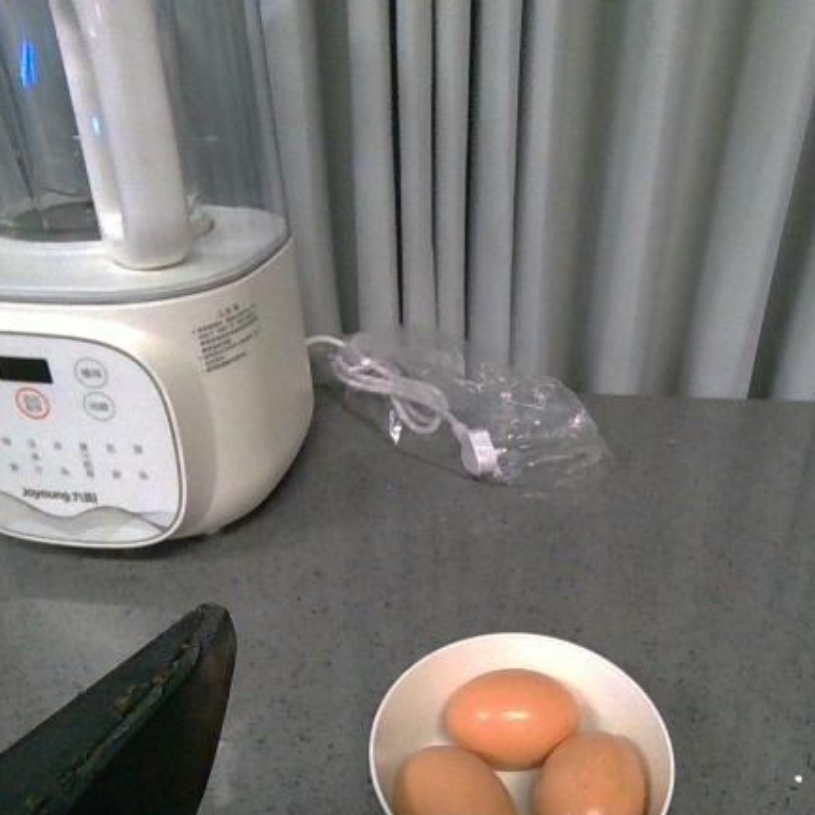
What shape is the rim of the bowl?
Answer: The rim of the bowl is round.
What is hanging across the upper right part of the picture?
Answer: A grey curtain
What's the distance from the claw tips to the white bowl near (623, 703), in cm? Number only.
Answer: 23.8
In a straight line, how far is the topmost egg near (511, 716) from the fingertips, in cm? Number only.
Answer: 22.4
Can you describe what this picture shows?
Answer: A white Joyoung kitchen appliance with a clear jug stands on a speckled grey counter in front of a grey curtain, with its plug in a clear plastic bag, a white bowl of three brown eggs in front, and a dark gripper finger at the lower left.
